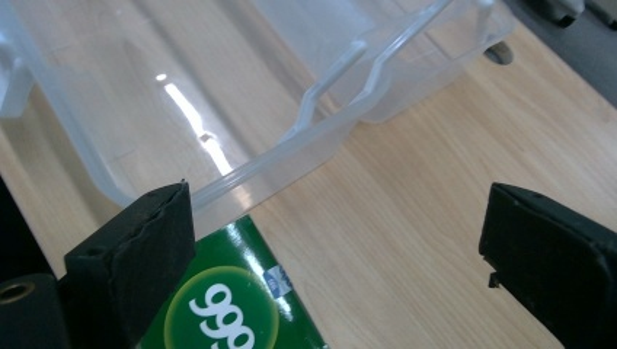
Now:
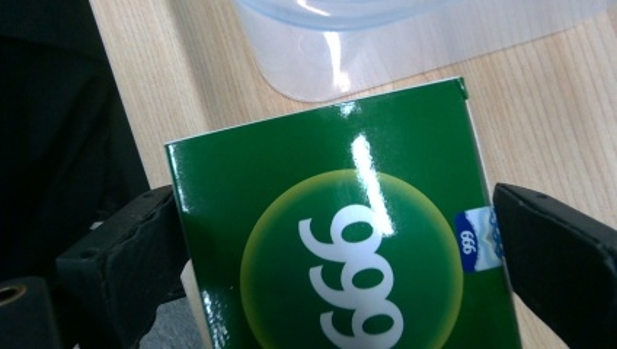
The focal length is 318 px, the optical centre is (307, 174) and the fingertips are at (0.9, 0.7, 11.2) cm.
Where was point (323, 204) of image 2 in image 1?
[199, 289]
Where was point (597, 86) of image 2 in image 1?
[357, 185]
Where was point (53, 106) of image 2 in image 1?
out of view
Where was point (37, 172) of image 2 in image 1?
out of view
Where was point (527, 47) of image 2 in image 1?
[312, 173]
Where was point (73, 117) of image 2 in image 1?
out of view
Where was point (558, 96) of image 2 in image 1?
[338, 194]
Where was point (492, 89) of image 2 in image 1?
[302, 200]
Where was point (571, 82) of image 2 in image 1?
[342, 184]
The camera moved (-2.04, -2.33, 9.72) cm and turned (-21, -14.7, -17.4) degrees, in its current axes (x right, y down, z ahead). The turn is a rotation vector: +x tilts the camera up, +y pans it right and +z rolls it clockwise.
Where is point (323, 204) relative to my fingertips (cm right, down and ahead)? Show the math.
Same point in image 1: (199, 289)
Lens distortion: small
Without the rotation = (199, 289) rotated by (21, 14.7, 17.4) degrees = (277, 144)
Disparity in y = 144 - 204 = -60 px
Pixels from centre = 144 - 174 = -30 px
Depth = (focal length × move down - pixels from centre × move ahead) / disparity = (318 × (-2.33) - (-30) × 9.72) / (-60) = (-740.94 - (-291.6)) / (-60) = -449.34 / (-60) = 7.5 cm
Right of the camera = (x - centre x) × depth / focal length = (323 - 307) × 7.5 / 318 = 0.4 cm
Down from the camera = (y - centre y) × depth / focal length = (204 - 174) × 7.5 / 318 = 0.7 cm
Offset = (right, down, depth) - fingertips = (0.4, 0.7, 7.5) - (0.9, 0.7, 11.2) = (-0.5, 0.0, -3.7) cm
Between the fingers? maybe
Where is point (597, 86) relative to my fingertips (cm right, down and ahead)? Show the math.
Same point in image 1: (357, 185)
Lens distortion: small
Without the rotation = (357, 185) rotated by (21, 14.7, 17.4) degrees = (463, 92)
Disparity in x = 463 - 597 = -134 px
Pixels from centre = 463 - 307 = 156 px
Depth = (focal length × move right - pixels from centre × move ahead) / disparity = (318 × (-2.04) - 156 × 9.72) / (-134) = (-648.72 - 1516.32) / (-134) = -2165.04 / (-134) = 16.2 cm
Right of the camera = (x - centre x) × depth / focal length = (597 - 307) × 16.2 / 318 = 14.8 cm
Down from the camera = (y - centre y) × depth / focal length = (86 - 174) × 16.2 / 318 = -4.5 cm
Offset = (right, down, depth) - fingertips = (14.8, -4.5, 16.2) - (0.9, 0.7, 11.2) = (13.9, -5.2, 5.0) cm
Between the fingers? no
